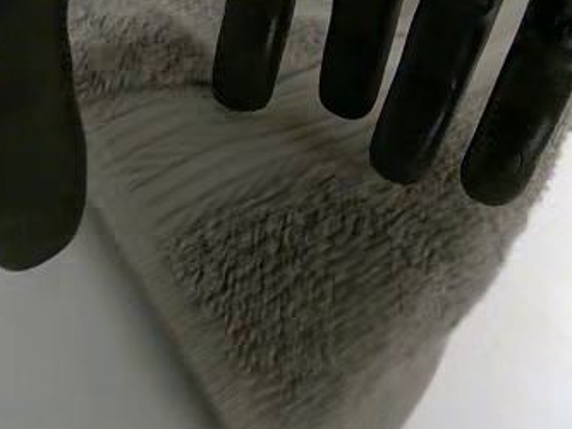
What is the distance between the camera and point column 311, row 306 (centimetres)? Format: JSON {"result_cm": 16.4}
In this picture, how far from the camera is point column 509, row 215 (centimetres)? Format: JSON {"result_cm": 23.1}
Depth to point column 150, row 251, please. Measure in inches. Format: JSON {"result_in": 6.1}
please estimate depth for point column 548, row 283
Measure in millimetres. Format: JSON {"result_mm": 217}
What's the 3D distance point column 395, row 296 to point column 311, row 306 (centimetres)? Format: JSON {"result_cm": 2.6}
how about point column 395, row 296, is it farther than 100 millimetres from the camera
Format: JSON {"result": true}
